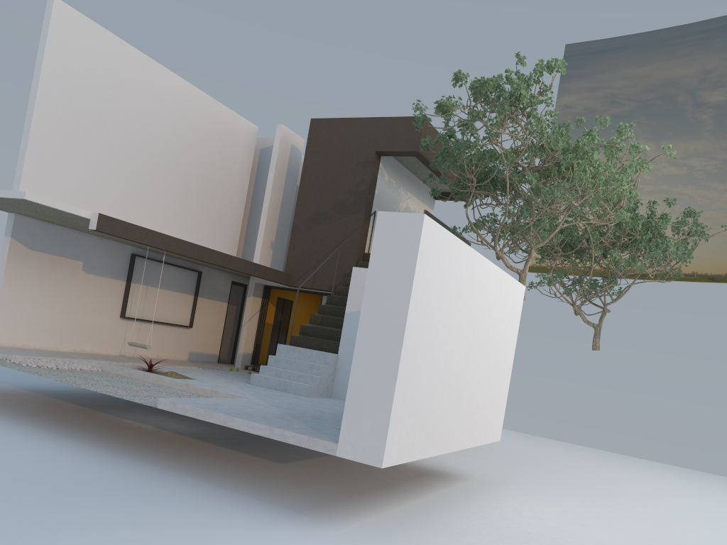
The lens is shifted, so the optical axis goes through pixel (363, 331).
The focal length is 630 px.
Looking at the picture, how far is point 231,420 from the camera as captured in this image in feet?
21.4

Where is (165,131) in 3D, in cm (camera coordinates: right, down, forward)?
(-401, -405, 1267)

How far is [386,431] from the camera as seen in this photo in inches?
225

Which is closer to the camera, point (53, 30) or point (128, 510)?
point (128, 510)

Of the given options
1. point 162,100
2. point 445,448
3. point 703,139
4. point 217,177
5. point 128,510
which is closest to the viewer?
point 128,510

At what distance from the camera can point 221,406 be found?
711 centimetres

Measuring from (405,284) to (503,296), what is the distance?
311 centimetres

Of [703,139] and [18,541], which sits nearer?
[18,541]

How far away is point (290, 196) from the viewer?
50.3 ft

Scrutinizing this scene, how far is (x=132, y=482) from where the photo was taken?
6189mm

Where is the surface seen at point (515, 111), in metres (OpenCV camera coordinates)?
(2.37, -3.43, 9.74)

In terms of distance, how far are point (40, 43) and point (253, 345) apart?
7346 millimetres

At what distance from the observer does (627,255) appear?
21.7 metres

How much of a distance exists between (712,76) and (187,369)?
19.6m

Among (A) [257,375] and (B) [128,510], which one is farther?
(A) [257,375]

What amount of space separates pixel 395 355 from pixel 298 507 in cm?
189

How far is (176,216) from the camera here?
1326 centimetres

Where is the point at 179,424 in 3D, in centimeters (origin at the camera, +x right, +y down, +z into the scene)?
(-288, 146, 985)

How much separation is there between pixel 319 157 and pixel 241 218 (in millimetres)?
2637

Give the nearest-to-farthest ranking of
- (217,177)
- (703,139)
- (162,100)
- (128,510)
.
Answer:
(128,510) → (162,100) → (217,177) → (703,139)

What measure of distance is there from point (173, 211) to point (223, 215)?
156 centimetres

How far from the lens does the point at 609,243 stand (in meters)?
16.1

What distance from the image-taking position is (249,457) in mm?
8296
